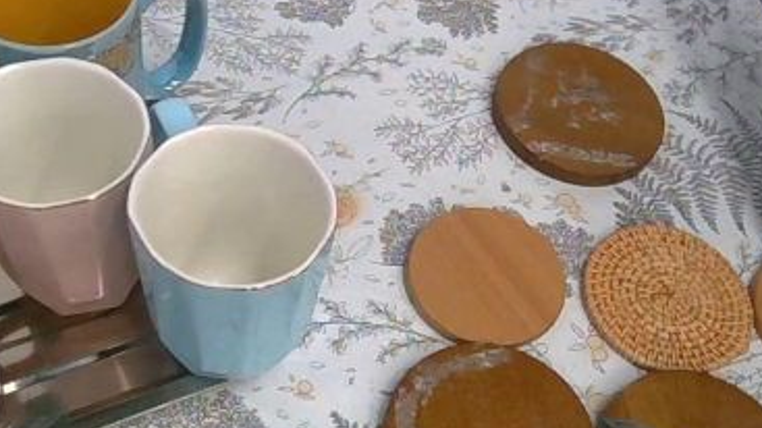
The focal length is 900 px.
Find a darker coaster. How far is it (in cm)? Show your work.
Pixel: (576, 104)
Endpoints: (500, 75), (654, 152)
Size in pixels = √((654 − 500)² + (152 − 75)²) = 172 px
Actual size ≈ 10.7 cm
Depth = focal length × actual size ÷ size in pixels = 900 × 10.7 ÷ 172 = 56.0 cm
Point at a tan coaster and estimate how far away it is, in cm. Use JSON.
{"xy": [667, 302], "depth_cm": 50.5}
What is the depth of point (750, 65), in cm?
61.3
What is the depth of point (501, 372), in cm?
46.3
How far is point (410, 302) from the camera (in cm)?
49.0
